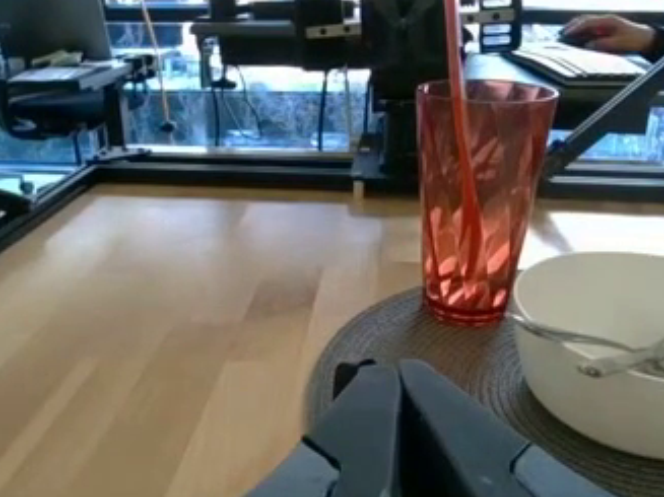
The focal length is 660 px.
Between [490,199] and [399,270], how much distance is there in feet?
0.535

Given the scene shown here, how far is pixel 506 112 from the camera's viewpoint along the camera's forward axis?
398 millimetres

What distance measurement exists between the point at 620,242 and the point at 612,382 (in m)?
0.367

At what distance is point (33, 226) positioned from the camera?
26.12 inches

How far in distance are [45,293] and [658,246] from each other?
555 mm

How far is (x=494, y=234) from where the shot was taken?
0.433 meters

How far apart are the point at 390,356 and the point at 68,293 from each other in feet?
0.900

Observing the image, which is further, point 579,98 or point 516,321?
point 579,98

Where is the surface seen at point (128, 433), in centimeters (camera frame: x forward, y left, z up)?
(36.2, 11.3, -10.3)

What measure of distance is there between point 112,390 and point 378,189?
442 millimetres

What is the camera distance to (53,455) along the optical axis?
34.3 centimetres

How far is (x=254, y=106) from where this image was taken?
3187 mm

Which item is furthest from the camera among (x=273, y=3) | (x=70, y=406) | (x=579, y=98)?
(x=273, y=3)

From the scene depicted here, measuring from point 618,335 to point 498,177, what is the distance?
131 mm

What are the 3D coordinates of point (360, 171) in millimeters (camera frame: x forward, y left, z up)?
(779, -33, 90)

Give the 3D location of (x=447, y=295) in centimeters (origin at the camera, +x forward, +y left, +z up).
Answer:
(46.2, -8.1, -3.3)

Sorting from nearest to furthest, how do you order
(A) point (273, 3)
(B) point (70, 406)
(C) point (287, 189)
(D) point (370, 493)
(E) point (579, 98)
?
(D) point (370, 493) < (B) point (70, 406) < (C) point (287, 189) < (E) point (579, 98) < (A) point (273, 3)

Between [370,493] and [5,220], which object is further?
[5,220]

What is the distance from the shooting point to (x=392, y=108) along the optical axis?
28.49 inches

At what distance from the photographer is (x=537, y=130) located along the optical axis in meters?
0.411

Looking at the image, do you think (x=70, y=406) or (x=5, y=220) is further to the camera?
(x=5, y=220)

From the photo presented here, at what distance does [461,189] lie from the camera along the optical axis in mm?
424

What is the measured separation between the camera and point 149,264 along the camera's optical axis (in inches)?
22.97
